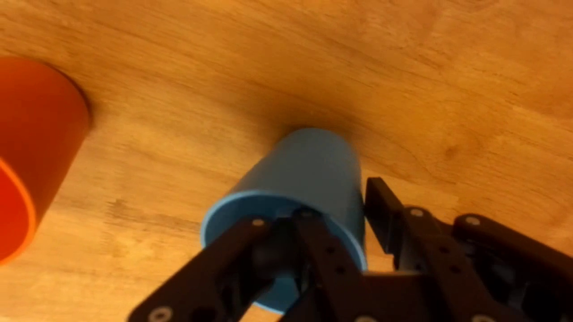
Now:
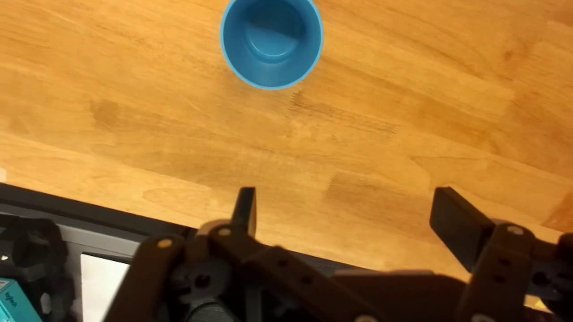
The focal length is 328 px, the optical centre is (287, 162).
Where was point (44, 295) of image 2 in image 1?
out of view
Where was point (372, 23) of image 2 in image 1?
[225, 104]
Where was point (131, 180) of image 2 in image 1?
out of view
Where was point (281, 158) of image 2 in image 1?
[113, 282]
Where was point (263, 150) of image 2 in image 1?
[80, 273]
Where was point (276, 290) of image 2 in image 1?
on the gripper
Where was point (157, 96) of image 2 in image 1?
out of view
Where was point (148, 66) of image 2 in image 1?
out of view
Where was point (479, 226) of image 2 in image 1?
on the gripper
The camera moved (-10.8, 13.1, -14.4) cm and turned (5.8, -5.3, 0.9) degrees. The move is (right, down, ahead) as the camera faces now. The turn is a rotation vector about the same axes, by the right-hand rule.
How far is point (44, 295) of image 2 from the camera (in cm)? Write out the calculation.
In image 1: out of view, so can't triangulate
Estimated depth ≈ 84.3 cm
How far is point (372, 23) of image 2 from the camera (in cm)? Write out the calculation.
In image 1: (225, 104)
Lens distortion: small
Without the rotation = (225, 104) rotated by (-5.8, 5.3, -0.9) degrees = (256, 139)
Parallax in x = 256 - 372 = -116 px
Pixels from centre = 256 - 287 = -31 px
Depth = (focal length * move right - pixels from centre * move ahead) / parallax = (328 * (-10.8) - (-31) * (-14.4)) / (-116) = (-3542.4 - 446.4) / (-116) = -3988.8 / (-116) = 34.4 cm
